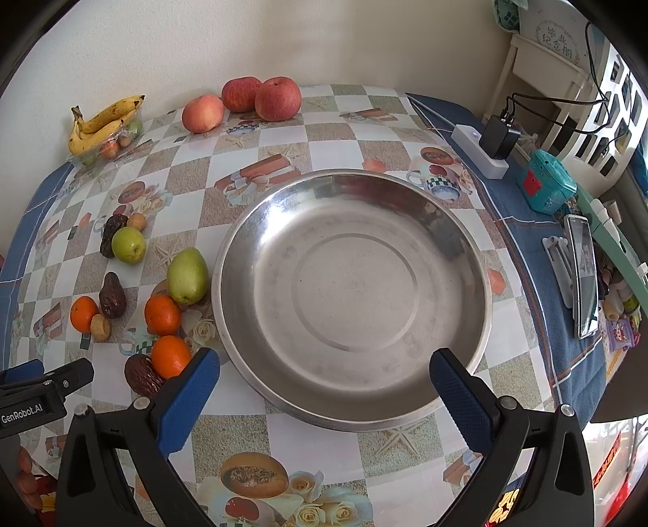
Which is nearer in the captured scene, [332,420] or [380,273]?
[332,420]

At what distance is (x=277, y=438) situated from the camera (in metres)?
0.16

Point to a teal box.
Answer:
(545, 187)

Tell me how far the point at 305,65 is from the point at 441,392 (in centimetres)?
56.6

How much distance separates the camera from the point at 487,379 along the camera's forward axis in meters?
0.18

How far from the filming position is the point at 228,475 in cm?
13.7

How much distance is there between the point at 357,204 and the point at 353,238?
41mm

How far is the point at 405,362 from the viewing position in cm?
18.9

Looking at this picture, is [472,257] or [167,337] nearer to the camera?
[167,337]

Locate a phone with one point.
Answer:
[583, 276]

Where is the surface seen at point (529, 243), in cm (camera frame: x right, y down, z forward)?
(28.0, -4.7, 24.8)

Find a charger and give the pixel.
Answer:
[492, 150]

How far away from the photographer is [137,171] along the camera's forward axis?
0.29m

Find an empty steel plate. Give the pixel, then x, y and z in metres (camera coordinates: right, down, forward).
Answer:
(352, 296), at (0.026, 0.016, 0.214)

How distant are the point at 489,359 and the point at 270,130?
40.3 centimetres

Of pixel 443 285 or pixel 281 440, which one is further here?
pixel 443 285

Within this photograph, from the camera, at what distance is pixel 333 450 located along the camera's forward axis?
15.4 cm

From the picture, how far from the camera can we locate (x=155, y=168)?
0.29m

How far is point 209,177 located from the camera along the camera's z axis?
0.898 ft

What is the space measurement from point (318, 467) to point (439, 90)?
0.71m

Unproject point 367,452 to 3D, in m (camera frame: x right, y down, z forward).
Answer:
(0.034, 0.132, 0.153)
